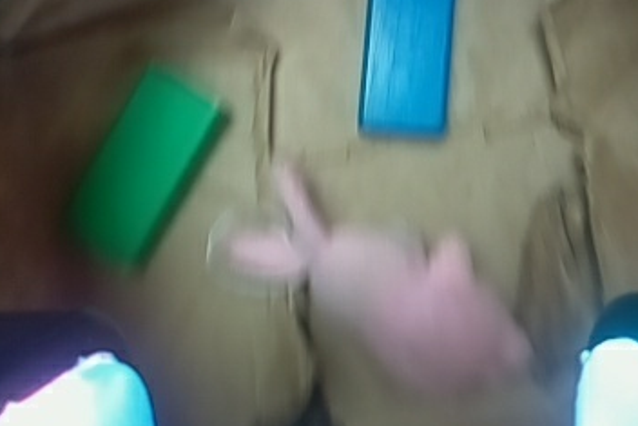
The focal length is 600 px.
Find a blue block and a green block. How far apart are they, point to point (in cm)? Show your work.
Blue block: pixel (408, 40), depth ≈ 20.3 cm
Green block: pixel (145, 164), depth ≈ 20.2 cm
Offset in the image plane ≈ 9.8 cm
Depth offset = 20.3 - 20.2 = 0.1 cm
Straight-line distance = √(offset in the image plane² + depth offset²) = √(9.8² + 0.1²) = 9.8 cm
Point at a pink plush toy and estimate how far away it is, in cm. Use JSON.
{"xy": [401, 285], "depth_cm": 18.2}
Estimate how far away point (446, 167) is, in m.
0.215
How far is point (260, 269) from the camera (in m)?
0.195
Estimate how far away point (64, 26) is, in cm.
21.3
